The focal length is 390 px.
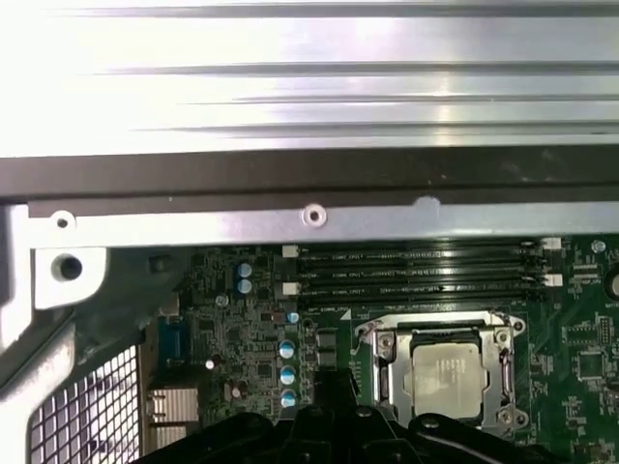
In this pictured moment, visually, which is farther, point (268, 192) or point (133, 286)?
point (133, 286)

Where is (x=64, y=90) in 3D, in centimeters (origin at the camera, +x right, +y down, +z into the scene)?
(-15.6, -9.4, 24.4)

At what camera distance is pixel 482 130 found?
25.2cm

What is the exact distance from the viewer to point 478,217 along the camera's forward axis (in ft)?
0.255

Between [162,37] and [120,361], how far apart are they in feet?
0.655

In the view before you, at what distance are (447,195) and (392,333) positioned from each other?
158 millimetres

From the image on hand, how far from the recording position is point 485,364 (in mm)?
220

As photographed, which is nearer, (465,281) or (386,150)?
(386,150)

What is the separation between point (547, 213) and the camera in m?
0.078

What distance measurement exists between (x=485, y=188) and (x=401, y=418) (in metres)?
0.182

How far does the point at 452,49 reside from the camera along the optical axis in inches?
9.84

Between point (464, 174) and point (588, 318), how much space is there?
8.52 inches

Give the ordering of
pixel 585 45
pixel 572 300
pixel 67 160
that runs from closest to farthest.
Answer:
pixel 67 160, pixel 572 300, pixel 585 45

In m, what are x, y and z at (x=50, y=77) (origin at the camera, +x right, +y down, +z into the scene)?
(-0.165, -0.102, 0.243)

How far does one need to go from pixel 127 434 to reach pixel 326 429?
0.118 meters

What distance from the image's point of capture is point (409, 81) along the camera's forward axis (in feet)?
0.819

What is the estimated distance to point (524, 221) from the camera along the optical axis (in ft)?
0.255

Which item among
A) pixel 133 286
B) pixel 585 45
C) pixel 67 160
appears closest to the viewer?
pixel 67 160

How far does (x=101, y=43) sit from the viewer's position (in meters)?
0.244

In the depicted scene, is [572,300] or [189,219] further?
[572,300]

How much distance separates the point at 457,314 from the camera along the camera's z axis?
22.5 centimetres

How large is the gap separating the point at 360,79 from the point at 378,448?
0.219 meters

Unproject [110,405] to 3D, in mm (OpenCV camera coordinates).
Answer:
(-82, 71, 158)
